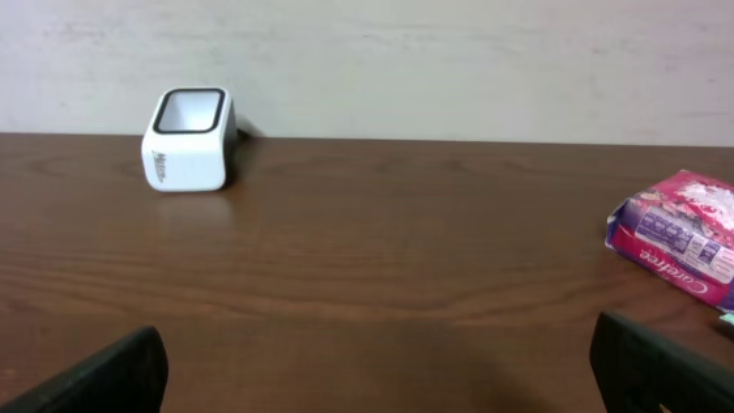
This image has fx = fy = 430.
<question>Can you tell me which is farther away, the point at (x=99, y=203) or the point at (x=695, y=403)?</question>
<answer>The point at (x=99, y=203).</answer>
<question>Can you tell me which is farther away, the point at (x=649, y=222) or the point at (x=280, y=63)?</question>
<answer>The point at (x=280, y=63).</answer>
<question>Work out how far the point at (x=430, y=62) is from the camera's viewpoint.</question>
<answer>55.2 cm.</answer>
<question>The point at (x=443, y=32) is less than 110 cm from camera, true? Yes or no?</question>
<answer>Yes.</answer>
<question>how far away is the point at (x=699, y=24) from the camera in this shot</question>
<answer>51.6 cm.</answer>
